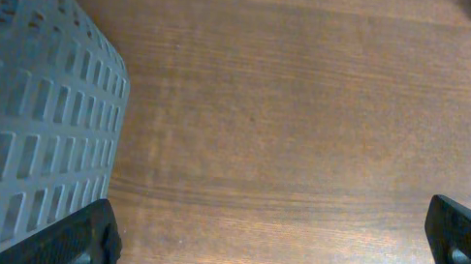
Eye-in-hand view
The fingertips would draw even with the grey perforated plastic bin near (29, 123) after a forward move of 10 cm.
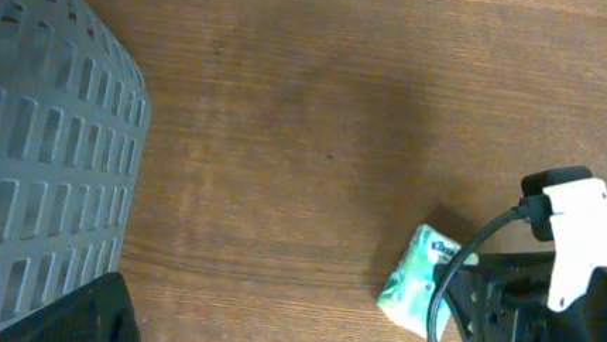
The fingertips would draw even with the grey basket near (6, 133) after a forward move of 11 cm.
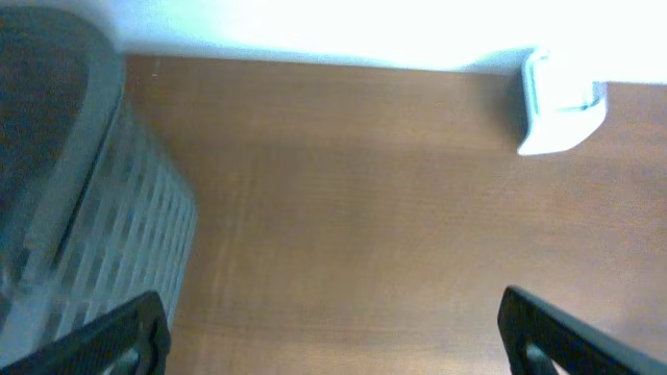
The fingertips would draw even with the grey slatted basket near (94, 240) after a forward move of 12 cm.
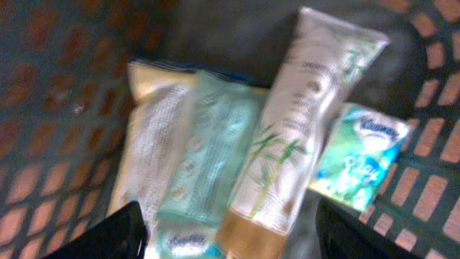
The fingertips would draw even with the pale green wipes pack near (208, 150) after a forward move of 10 cm.
